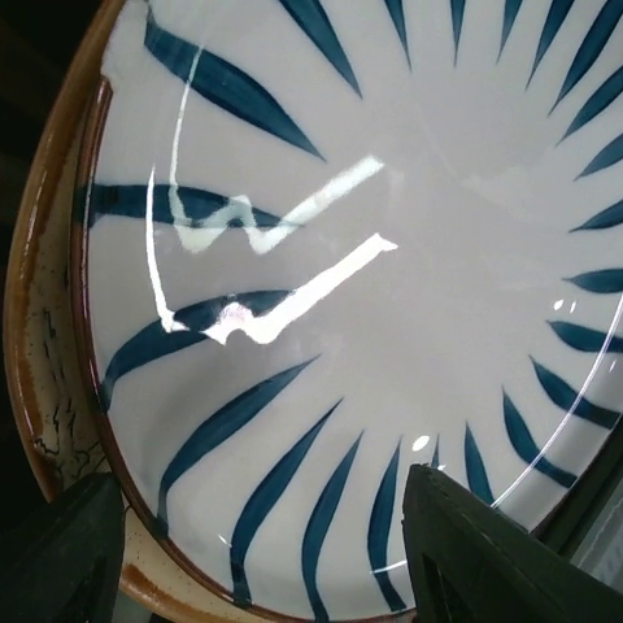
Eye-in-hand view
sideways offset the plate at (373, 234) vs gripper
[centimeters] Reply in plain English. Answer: Something like 2.7 centimeters to the right.
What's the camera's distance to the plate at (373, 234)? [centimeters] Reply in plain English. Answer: About 12.7 centimeters.
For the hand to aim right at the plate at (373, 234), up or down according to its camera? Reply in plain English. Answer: Up, in its own frame.
